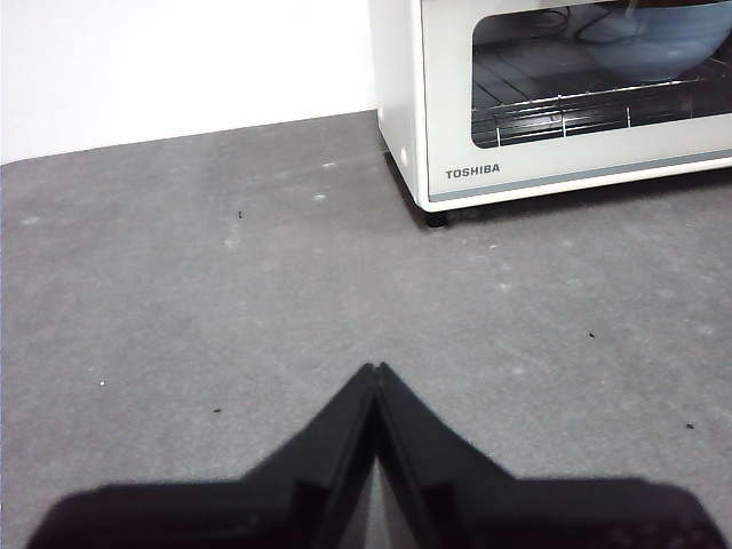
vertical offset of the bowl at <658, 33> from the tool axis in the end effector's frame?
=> 10.2 centimetres up in the tool frame.
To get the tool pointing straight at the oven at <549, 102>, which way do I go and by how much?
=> Just 12.5 centimetres to the right and 5.6 centimetres up.
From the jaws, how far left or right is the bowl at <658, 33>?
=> 19.6 centimetres to the right, more or less.
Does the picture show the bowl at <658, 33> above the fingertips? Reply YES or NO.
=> YES.
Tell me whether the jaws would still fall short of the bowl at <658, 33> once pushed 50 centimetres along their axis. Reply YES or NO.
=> NO
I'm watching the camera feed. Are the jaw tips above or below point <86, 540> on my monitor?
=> In the camera image, the jaw tips are above point <86, 540>.
